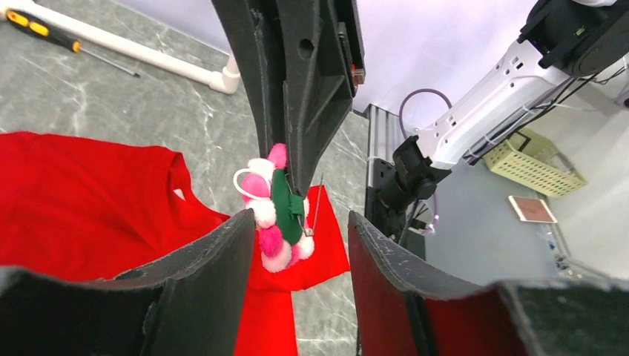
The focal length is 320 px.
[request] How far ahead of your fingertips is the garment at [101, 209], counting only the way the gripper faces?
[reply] 13.9 centimeters ahead.
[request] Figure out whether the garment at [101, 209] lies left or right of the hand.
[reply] Easy: left.
